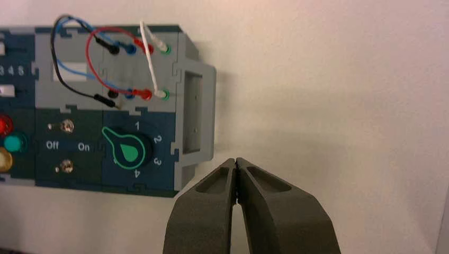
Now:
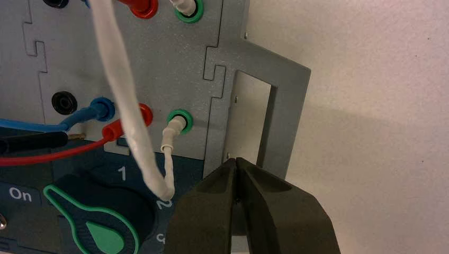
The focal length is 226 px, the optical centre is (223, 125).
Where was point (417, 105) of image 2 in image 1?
[296, 92]
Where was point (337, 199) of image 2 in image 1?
[267, 156]
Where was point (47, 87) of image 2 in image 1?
[105, 87]
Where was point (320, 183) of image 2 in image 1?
[255, 146]
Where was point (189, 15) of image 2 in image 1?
[165, 51]
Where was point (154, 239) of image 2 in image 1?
[152, 162]
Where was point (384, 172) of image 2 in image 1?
[291, 134]
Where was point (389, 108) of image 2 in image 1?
[283, 96]
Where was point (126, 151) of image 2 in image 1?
[139, 113]
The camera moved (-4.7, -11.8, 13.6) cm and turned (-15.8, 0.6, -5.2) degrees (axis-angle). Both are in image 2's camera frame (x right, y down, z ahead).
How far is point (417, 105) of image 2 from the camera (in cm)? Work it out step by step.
Match in image 1: (296, 92)
Lens distortion: small
Without the rotation = (296, 92) rotated by (15.8, -0.6, 5.2) degrees = (305, 32)
Parallax in x = 305 − 417 = -112 px
Pixels from centre = 305 − 223 = 82 px
Depth = (focal length × move right − pixels from centre × move ahead) / parallax = (226 × (-4.7) − 82 × 13.6) / (-112) = (-1062.2 − 1115.2) / (-112) = -2177.4 / (-112) = 19.4 cm
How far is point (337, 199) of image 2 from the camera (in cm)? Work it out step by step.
Match in image 1: (267, 156)
Lens distortion: small
Without the rotation = (267, 156) rotated by (15.8, -0.6, 5.2) degrees = (264, 97)
Parallax in y = 97 − 199 = -102 px
Pixels from centre = 97 − 125 = -28 px
Depth = (focal length × move down − pixels from centre × move ahead) / parallax = (226 × (-11.8) − (-28) × 13.6) / (-102) = (-2666.8 − (-380.8)) / (-102) = -2286 / (-102) = 22.4 cm
